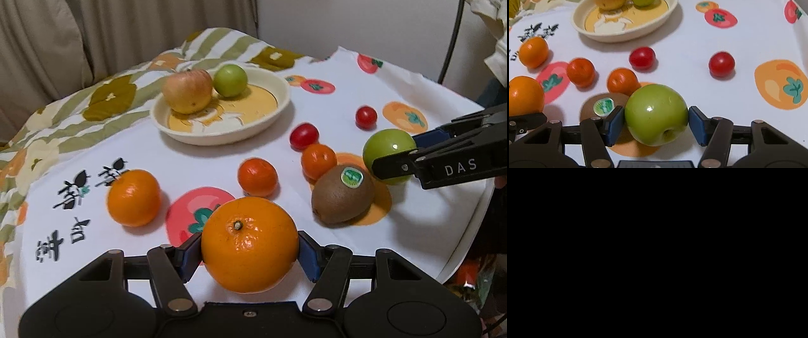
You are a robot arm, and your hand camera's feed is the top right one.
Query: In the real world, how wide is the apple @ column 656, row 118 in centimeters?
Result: About 4.5 centimetres.
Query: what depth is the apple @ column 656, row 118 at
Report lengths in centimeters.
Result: About 12.0 centimetres.
